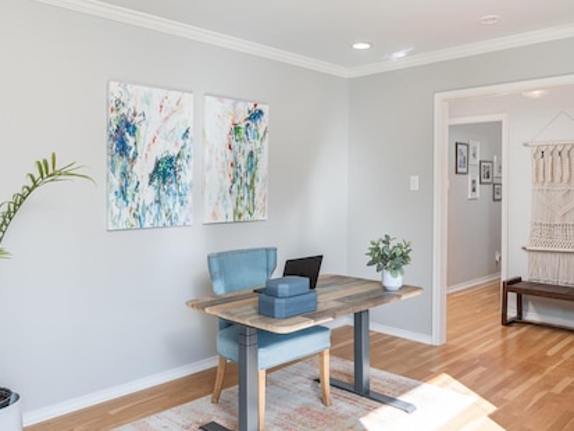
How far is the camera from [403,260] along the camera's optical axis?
3.12m

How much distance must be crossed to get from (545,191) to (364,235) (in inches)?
74.0

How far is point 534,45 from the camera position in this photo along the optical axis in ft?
12.1

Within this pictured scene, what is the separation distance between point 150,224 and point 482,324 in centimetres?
334

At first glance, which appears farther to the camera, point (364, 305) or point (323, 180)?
point (323, 180)

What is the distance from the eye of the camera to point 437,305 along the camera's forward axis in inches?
173

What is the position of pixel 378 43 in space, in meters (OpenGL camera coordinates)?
(0.71, 1.32, -4.01)

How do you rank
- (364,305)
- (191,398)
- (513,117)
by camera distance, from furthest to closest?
(513,117) > (191,398) > (364,305)

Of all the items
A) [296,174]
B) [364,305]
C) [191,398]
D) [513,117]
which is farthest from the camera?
[513,117]

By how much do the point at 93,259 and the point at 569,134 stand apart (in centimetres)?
431

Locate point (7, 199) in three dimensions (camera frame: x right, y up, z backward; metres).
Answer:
(-1.50, 0.09, -2.93)

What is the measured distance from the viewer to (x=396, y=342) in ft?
14.8

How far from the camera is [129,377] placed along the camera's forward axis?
3495 millimetres

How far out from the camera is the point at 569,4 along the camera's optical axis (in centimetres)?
308

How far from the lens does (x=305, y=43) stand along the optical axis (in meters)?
4.05

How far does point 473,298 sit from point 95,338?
14.6 ft

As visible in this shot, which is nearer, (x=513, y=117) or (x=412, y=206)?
(x=412, y=206)

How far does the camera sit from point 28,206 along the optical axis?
300cm

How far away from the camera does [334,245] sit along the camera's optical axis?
488cm

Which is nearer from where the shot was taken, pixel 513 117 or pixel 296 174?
pixel 296 174

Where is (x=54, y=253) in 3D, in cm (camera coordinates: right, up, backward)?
(-132, -22, -311)

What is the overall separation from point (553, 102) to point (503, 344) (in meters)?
2.39

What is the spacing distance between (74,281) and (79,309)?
0.57ft
